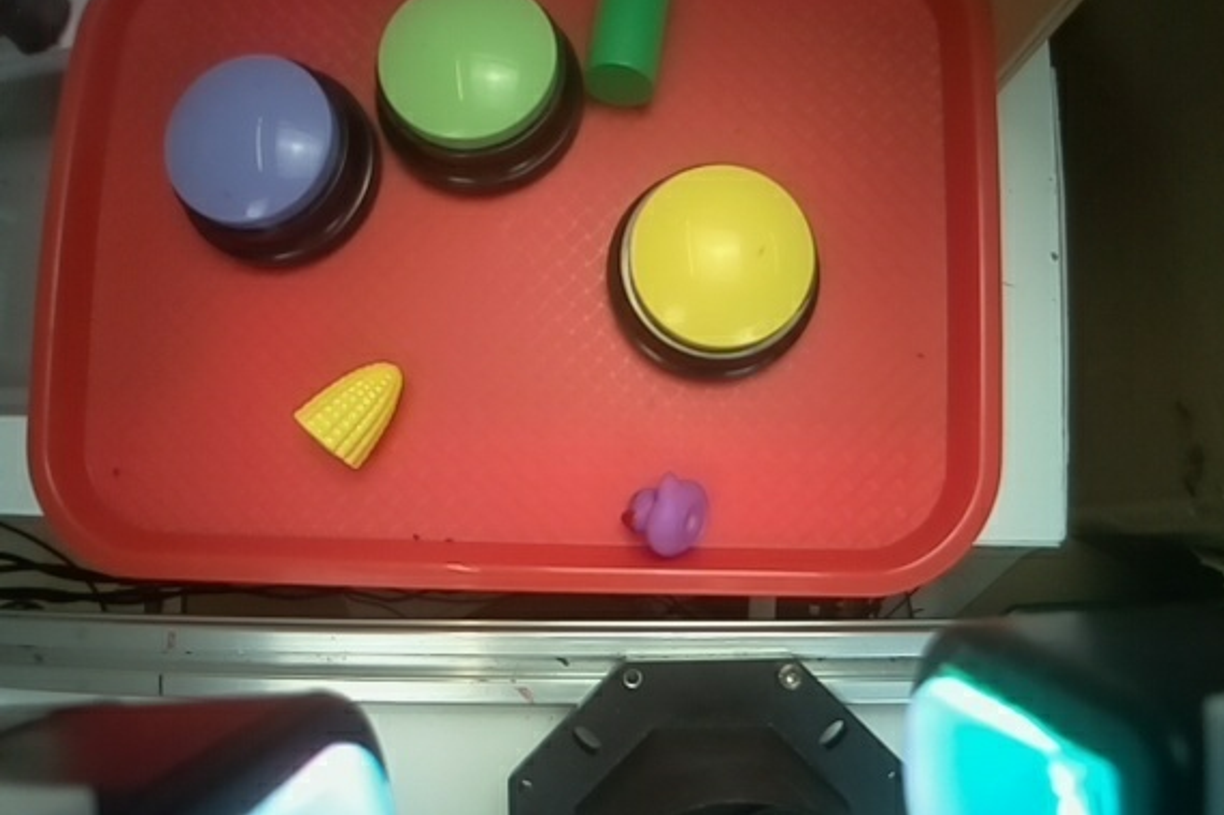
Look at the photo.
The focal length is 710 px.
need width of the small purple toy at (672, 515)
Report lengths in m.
I'd put it at 0.031 m.
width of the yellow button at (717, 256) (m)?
Probably around 0.071 m.
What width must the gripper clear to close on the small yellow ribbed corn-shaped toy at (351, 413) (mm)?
I'd say 27 mm.
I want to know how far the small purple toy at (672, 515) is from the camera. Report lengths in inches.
I'd estimate 10.8 in.
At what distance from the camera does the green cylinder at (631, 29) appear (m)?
Roughly 0.276 m.
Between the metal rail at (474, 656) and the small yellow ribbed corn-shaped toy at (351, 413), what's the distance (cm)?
I get 10.6 cm.
